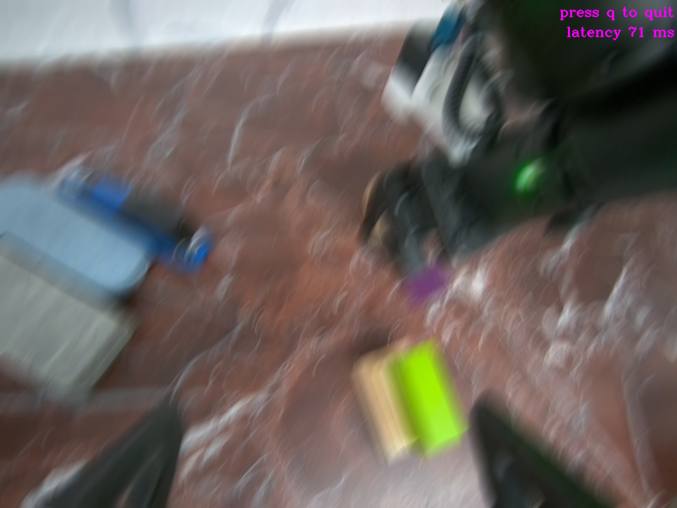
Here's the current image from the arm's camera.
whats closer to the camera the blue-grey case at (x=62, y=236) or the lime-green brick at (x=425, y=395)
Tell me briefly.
Going with the lime-green brick.
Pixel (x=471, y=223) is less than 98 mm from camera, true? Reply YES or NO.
NO
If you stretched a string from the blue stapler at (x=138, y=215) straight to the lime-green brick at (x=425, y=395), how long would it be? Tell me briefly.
I'd say 280 mm.
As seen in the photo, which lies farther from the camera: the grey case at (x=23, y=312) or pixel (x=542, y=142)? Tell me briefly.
The grey case at (x=23, y=312) is more distant.
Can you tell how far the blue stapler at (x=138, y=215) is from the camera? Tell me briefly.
It's about 254 mm away.
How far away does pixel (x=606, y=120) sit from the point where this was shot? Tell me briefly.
About 123 mm from the camera.
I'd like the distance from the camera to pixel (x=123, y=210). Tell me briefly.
256 mm, roughly.
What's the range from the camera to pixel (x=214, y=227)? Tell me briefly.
Around 323 mm.
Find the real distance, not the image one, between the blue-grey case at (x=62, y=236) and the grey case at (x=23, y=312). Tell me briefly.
It comes to 65 mm.
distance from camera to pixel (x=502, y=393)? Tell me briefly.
Pixel (x=502, y=393) sits about 307 mm away.
